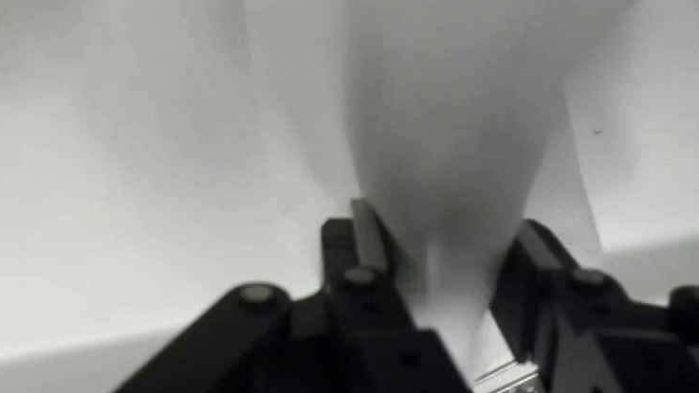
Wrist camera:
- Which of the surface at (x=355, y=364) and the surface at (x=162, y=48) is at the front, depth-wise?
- The surface at (x=355, y=364).
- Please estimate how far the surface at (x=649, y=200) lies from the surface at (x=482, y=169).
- 0.134 m.
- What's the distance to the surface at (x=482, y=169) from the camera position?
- 0.142 m.
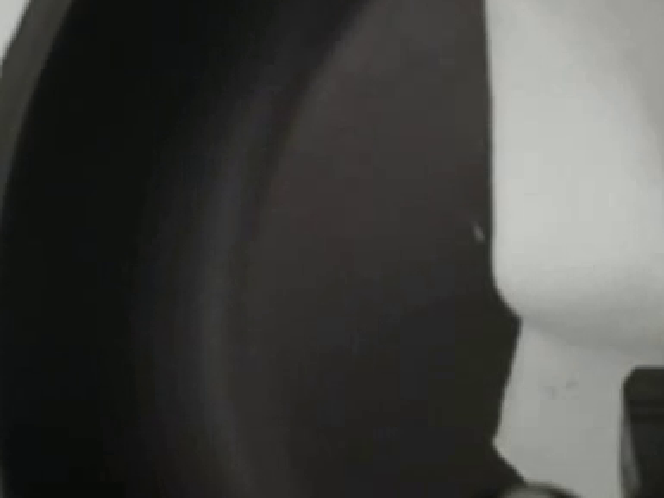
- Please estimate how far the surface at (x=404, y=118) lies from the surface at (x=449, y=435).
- 0.072 m.
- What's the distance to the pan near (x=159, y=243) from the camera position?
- 0.269 m.
